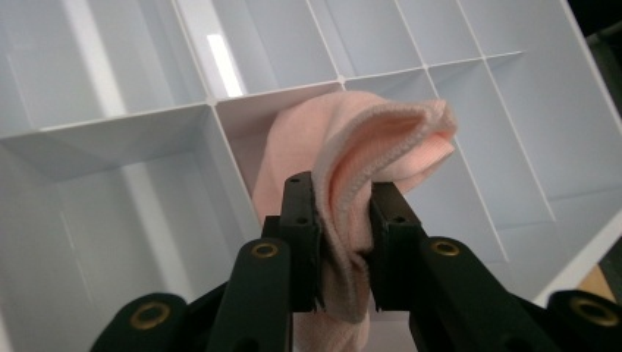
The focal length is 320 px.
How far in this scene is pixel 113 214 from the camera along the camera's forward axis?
13.3 cm

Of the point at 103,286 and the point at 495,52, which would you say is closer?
the point at 103,286

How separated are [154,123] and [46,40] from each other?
79 mm

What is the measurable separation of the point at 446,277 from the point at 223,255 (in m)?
0.113

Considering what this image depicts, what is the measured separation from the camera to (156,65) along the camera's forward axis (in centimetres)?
15.7

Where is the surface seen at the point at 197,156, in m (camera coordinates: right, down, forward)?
(-0.053, -0.009, 0.149)

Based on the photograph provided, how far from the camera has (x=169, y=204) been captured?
144 millimetres

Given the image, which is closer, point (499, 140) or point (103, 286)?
point (103, 286)

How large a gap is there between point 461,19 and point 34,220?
9.42 inches

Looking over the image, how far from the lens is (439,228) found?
0.192m

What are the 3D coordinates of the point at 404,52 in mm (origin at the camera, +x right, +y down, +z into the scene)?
(54, -71, 182)

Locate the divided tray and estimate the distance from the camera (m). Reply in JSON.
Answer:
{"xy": [118, 123], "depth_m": 0.100}

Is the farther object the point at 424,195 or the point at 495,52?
the point at 495,52

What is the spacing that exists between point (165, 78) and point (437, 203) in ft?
0.537

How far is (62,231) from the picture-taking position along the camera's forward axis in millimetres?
118

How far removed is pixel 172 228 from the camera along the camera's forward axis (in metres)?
0.142

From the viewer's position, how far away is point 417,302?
71 mm

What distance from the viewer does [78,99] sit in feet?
0.453
